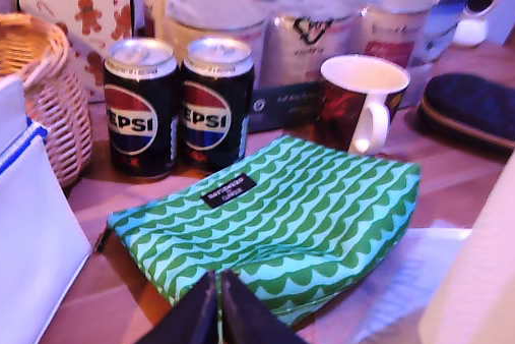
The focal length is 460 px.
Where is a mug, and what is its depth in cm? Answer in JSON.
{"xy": [364, 87], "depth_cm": 42.9}
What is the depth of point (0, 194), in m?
0.25
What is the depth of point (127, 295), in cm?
32.2
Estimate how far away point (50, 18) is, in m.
0.47
